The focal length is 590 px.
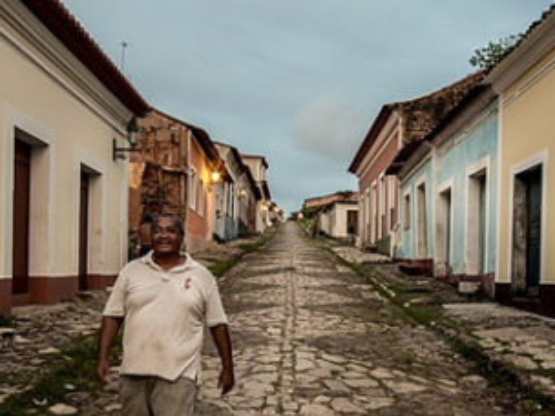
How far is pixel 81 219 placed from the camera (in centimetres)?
1113

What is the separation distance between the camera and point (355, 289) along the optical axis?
1198 centimetres

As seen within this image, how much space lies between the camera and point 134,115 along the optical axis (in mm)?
13130

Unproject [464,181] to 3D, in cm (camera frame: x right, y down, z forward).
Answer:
(393, -56, 1206)

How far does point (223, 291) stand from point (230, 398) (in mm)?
6929

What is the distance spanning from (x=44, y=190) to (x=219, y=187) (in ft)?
63.4

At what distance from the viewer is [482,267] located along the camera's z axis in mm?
11306

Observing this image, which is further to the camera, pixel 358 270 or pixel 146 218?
pixel 146 218

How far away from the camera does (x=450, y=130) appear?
1336 centimetres

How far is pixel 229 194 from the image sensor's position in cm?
3202

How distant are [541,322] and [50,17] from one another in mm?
7544

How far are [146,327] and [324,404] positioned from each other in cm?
218

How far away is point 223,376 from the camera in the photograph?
2.85 metres

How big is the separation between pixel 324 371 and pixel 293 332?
1.85 meters

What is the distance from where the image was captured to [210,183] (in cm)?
2542

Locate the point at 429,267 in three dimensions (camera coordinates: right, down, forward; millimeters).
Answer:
(3921, 1535, 14875)

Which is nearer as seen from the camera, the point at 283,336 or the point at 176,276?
the point at 176,276

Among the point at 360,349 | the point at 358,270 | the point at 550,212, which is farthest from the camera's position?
the point at 358,270

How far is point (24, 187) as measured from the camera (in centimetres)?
894

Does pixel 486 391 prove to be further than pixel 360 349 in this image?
No

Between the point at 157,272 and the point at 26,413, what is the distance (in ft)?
7.45

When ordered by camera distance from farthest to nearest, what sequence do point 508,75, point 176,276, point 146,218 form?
point 146,218
point 508,75
point 176,276

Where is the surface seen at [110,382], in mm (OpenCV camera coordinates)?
(-1345, 1444, 5217)
